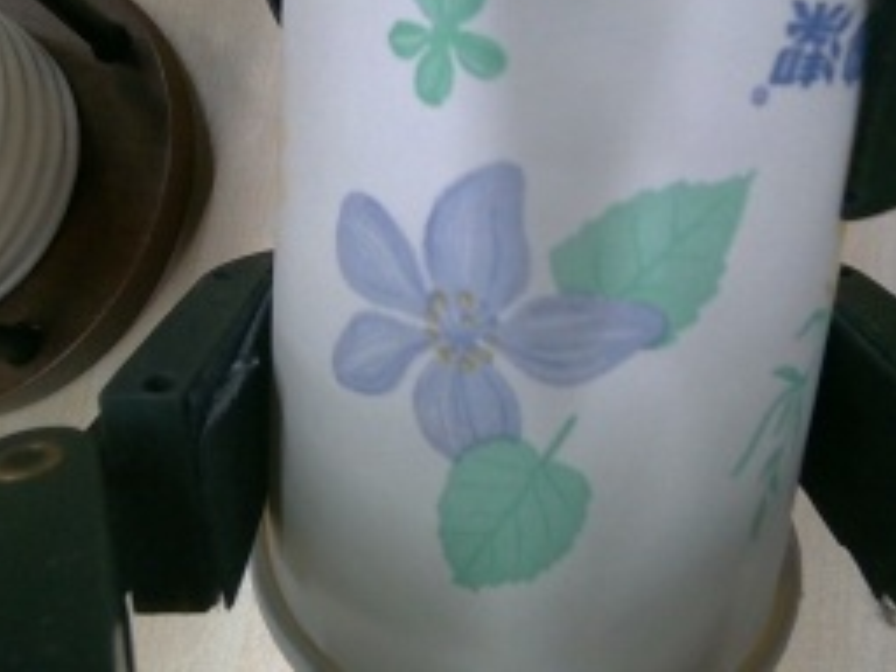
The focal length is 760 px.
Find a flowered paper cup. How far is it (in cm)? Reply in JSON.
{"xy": [579, 29], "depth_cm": 4.6}
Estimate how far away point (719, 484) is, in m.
0.056
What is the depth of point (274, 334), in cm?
6.8
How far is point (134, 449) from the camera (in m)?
0.061
